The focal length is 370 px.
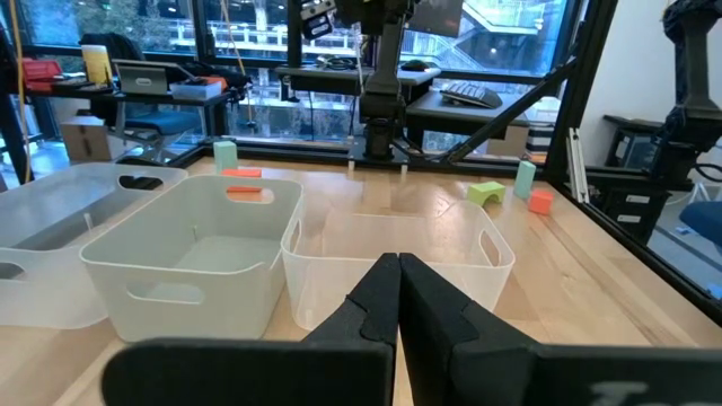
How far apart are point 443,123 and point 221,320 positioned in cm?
91.5

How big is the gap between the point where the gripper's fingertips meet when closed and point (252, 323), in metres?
0.23

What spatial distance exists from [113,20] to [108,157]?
1.22 metres

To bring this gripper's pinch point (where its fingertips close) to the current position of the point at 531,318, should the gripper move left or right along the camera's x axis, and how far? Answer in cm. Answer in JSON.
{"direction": "right", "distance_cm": 15.5}

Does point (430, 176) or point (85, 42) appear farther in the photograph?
point (85, 42)

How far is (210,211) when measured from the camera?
17.55 inches

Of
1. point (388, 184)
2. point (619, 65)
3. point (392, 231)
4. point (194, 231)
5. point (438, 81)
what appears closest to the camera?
point (194, 231)

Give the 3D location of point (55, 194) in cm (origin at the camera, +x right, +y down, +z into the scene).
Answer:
(-35.2, -1.3, 41.2)

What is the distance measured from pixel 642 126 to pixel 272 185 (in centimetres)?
368.3

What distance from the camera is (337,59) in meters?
1.32

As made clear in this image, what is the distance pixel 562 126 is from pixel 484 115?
359 mm

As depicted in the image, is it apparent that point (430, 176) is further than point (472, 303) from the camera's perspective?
Yes

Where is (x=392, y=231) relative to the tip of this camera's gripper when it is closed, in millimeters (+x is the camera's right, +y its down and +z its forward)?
(27, 15, 387)

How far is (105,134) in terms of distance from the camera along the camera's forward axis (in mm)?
3023

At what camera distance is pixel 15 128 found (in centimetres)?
217.8

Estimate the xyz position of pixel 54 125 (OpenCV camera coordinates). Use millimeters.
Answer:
(-2882, -750, 3353)

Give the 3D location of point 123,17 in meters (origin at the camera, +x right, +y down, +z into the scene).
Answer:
(-2.123, -1.665, 3.176)

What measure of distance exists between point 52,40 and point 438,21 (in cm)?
377.2

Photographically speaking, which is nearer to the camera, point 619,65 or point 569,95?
point 569,95

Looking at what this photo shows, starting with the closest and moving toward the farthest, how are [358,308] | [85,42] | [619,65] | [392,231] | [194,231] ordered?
[358,308] → [194,231] → [392,231] → [85,42] → [619,65]

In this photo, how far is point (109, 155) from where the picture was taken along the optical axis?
307.7cm

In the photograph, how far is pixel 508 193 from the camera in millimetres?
669

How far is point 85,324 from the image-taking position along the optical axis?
310 millimetres

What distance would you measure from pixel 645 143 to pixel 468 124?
2971 millimetres

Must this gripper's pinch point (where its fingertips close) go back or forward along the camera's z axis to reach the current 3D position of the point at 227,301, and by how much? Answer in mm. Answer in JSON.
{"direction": "forward", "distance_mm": 171}

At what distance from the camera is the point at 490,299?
1.051 ft

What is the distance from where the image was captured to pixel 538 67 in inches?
134.17
